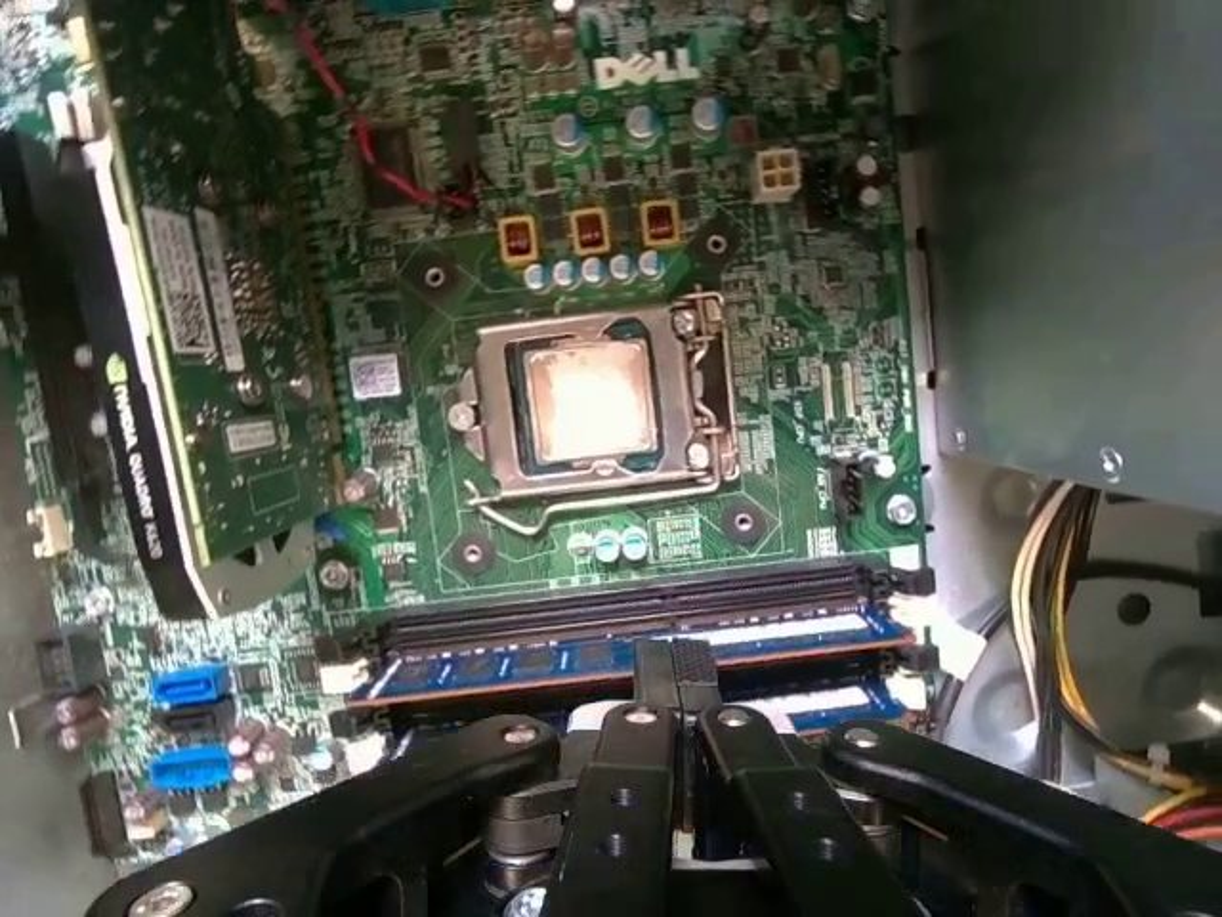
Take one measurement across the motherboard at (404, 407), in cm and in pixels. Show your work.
Physical span ≈ 24.4 cm
Edge pixels: (22, 436), (911, 370)
Span in pixels = √((911 - 22)² + (436 - 370)²) = 891 px
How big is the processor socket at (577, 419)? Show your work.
Physical span ≈ 7.2 cm
Edge pixels: (465, 437), (731, 395)
Span in pixels = √((731 - 465)² + (437 - 395)²) = 269 px
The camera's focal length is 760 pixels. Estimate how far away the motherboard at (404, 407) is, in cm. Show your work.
Depth = focal length × physical span / span in pixels = 760 × 24.4 / 891 = 20.8 cm
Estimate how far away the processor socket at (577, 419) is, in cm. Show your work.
Depth = focal length × physical span / span in pixels = 760 × 7.2 / 269 = 20.3 cm
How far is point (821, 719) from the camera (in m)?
0.185
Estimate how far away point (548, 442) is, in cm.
20.1
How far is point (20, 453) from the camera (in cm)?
20.4
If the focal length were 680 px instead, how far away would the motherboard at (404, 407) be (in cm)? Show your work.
Depth = focal length × physical span / span in pixels = 680 × 24.4 / 891 = 18.6 cm
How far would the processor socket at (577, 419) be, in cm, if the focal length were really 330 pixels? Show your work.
Depth = focal length × physical span / span in pixels = 330 × 7.2 / 269 = 8.8 cm
